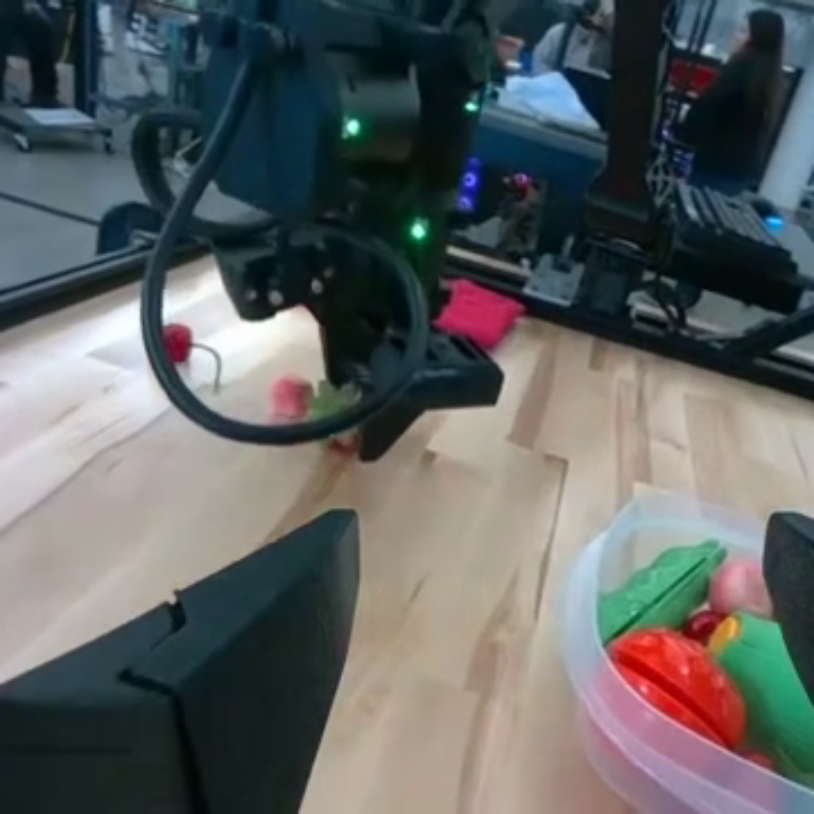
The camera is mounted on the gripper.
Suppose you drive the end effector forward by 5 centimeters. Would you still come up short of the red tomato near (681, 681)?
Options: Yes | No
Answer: Yes
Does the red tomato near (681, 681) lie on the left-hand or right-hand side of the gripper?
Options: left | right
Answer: right
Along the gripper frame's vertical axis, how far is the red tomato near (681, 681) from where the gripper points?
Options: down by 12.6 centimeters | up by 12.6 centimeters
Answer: down by 12.6 centimeters
